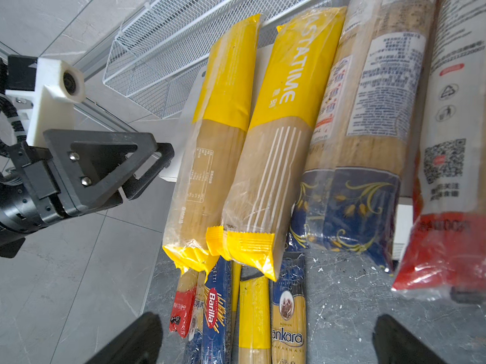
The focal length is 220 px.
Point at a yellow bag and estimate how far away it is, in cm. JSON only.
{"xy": [222, 111], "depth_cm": 23.8}
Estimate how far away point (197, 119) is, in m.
0.255
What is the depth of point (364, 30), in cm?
19.1
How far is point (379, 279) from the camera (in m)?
0.450
